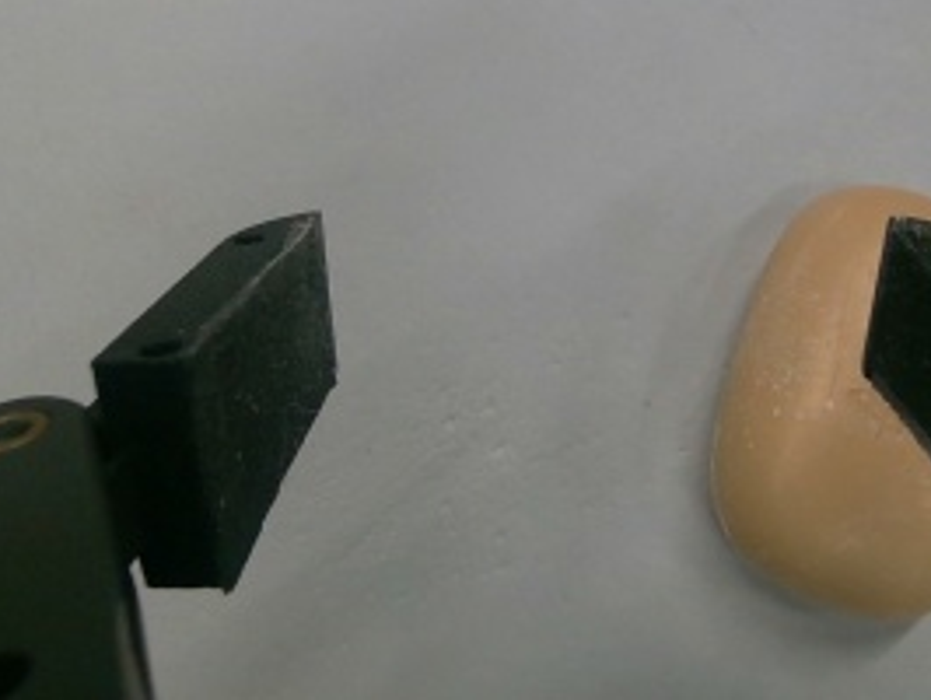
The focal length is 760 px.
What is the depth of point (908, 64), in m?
0.21
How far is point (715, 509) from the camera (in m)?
0.16
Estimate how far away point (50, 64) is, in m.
0.20
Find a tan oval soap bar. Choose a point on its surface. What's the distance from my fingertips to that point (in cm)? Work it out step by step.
Where the fingertips would meet: at (586, 247), depth: about 10.8 cm
Tan oval soap bar: at (845, 516), depth: about 14.4 cm
Forward = object depth - fingertip depth = 14.4 - 10.8 = 3.6 cm
Right of the fingertips: about 5.1 cm
Down from the fingertips: about 5.0 cm
Distance = sqrt(forward^2 + right^2 + down^2) = sqrt(3.6^2 + 5.1^2 + 5.0^2) = 8.0 cm
